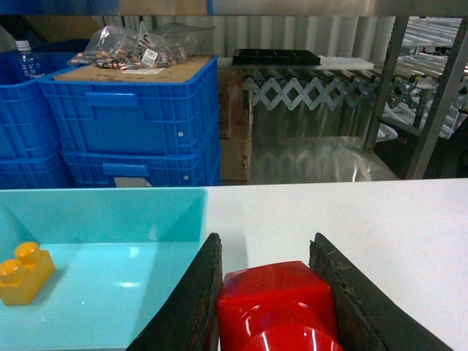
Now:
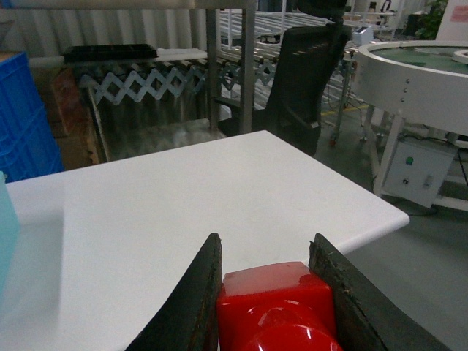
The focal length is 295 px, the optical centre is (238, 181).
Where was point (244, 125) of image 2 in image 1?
[421, 157]
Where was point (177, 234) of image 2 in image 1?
hidden
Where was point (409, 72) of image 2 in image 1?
out of view
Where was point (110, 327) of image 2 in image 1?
out of view
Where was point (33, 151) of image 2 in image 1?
[208, 153]
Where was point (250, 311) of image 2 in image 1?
moved
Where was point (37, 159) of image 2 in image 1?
[209, 161]
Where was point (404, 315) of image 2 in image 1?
on the gripper
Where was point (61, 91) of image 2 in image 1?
[232, 94]
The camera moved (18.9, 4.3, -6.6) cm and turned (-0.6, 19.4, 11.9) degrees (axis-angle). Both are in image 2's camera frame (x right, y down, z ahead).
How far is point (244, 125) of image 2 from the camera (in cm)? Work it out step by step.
Match in image 1: (421, 157)
Lens distortion: small
With the camera's turn undone = (421, 157) rotated by (0.6, -19.4, -11.9) degrees = (296, 134)
Disparity in x = 296 − 244 = 52 px
Pixels from centre = 296 − 238 = 58 px
Depth = (focal length × move right − pixels from centre × move ahead) ÷ disparity = (295 × 18.9 − 58 × (-6.6)) ÷ 52 = (5575.5 − (-382.8)) ÷ 52 = 5958.3 ÷ 52 = 114.6 cm
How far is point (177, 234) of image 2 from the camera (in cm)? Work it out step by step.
Match in image 1: hidden, so can't triangulate
Estimated depth ≈ 50.9 cm
